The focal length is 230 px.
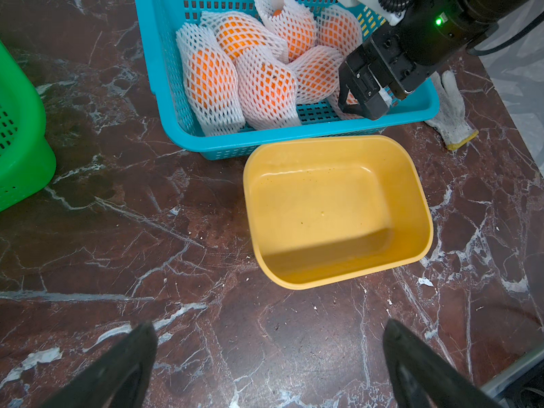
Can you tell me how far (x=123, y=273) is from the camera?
0.26 metres

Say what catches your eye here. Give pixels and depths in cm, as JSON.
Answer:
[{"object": "desk", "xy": [155, 247], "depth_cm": 27.4}]

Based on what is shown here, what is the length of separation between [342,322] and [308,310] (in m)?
0.05

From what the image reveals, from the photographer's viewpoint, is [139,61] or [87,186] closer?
[87,186]

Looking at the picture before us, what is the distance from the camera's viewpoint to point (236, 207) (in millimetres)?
311

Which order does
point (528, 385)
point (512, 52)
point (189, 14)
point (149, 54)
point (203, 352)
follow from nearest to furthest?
point (149, 54) → point (203, 352) → point (189, 14) → point (528, 385) → point (512, 52)

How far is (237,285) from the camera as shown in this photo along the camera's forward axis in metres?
0.29

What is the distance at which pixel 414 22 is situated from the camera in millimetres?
208

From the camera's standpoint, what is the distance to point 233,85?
282mm

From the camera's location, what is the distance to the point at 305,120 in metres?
0.37

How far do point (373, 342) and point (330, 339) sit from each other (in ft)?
0.21

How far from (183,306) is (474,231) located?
0.49 m

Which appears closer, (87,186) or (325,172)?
(87,186)

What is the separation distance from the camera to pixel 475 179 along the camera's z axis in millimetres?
447

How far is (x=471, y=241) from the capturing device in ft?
1.33

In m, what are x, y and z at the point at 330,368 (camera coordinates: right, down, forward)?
(0.074, 0.195, 0.290)

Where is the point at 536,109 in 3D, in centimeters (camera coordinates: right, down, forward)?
(61.9, -20.7, 54.4)

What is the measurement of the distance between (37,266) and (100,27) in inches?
12.42
